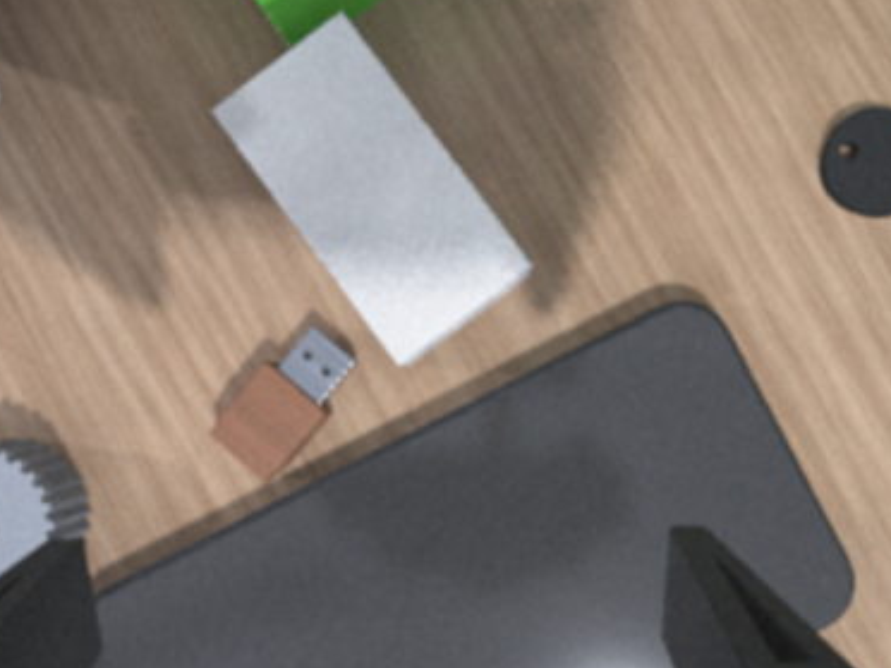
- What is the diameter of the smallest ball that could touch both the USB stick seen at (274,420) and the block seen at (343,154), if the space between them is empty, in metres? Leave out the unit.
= 0.009
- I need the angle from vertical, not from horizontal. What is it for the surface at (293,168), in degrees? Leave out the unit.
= 90
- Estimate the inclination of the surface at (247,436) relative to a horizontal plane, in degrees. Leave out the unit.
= 3
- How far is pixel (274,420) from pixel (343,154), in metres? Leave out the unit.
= 0.057
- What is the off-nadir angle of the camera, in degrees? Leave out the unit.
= 4
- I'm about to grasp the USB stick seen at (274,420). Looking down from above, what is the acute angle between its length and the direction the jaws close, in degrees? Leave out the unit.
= 49
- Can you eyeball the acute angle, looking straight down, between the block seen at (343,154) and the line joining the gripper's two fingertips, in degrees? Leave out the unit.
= 54
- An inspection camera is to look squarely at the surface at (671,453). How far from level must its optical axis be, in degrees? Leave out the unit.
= 90
